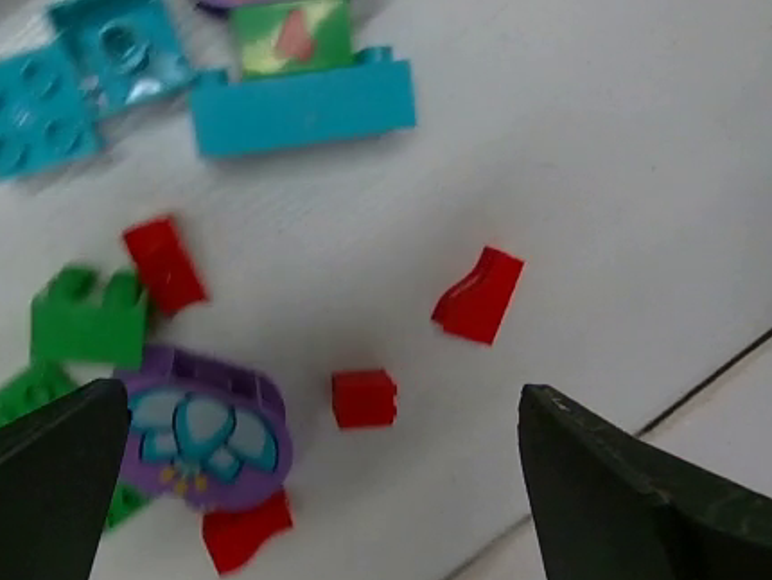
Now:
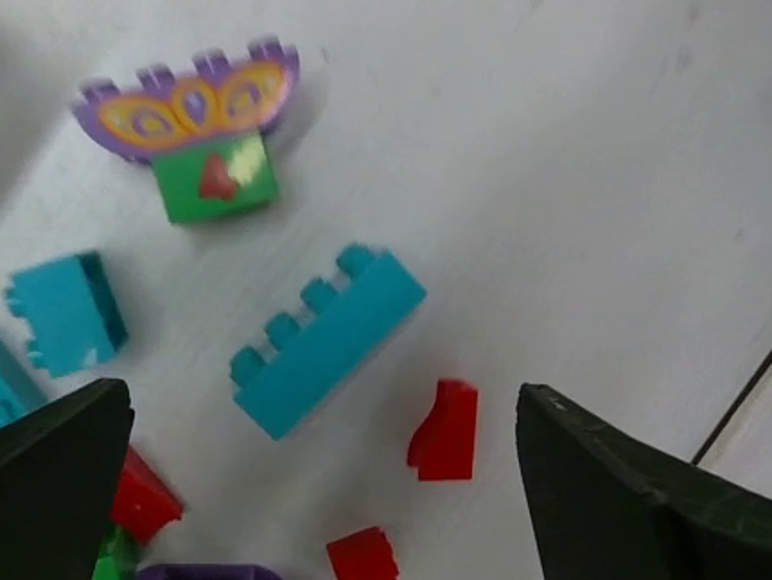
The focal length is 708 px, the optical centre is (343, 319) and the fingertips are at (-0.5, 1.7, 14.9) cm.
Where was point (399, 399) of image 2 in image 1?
[445, 250]
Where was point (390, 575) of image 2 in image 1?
[387, 415]
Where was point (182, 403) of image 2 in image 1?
[228, 198]
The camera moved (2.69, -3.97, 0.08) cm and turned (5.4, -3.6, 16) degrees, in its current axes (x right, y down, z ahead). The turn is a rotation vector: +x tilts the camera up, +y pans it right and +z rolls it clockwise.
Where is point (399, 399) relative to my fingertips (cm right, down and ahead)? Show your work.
In image 1: (445, 250)
Lens distortion: small
Corrected for the turn = (445, 250) rotated by (-5.4, 3.6, -16) degrees = (476, 284)
Disparity in y = 284 - 399 = -115 px
Pixels from centre = 284 - 319 = -35 px
Depth = (focal length * move down - pixels from centre * move ahead) / disparity = (708 * (-3.97) - (-35) * 0.08) / (-115) = (-2810.76 - (-2.8)) / (-115) = -2807.96 / (-115) = 24.4 cm
Right of the camera = (x - centre x) * depth / focal length = (399 - 343) * 24.4 / 708 = 1.9 cm
Down from the camera = (y - centre y) * depth / focal length = (399 - 319) * 24.4 / 708 = 2.8 cm
From the fingertips = (right, down, depth) - fingertips = (1.9, 2.8, 24.4) - (-0.5, 1.7, 14.9) = (2.4, 1.1, 9.5) cm
Would closing now pinch that exact spot? no
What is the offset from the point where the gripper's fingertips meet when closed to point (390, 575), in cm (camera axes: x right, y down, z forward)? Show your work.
In image 1: (387, 415)
Lens distortion: small
Corrected for the turn = (387, 415) rotated by (-5.4, 3.6, -16) degrees = (467, 461)
Disparity in y = 461 - 575 = -114 px
Pixels from centre = 461 - 319 = 142 px
Depth = (focal length * move down - pixels from centre * move ahead) / disparity = (708 * (-3.97) - 142 * 0.08) / (-114) = (-2810.76 - 11.36) / (-114) = -2822.12 / (-114) = 24.8 cm
Right of the camera = (x - centre x) * depth / focal length = (390 - 343) * 24.8 / 708 = 1.6 cm
Down from the camera = (y - centre y) * depth / focal length = (575 - 319) * 24.8 / 708 = 9.0 cm
From the fingertips = (right, down, depth) - fingertips = (1.6, 9.0, 24.8) - (-0.5, 1.7, 14.9) = (2.1, 7.3, 9.9) cm
Would closing now pinch that exact spot? no
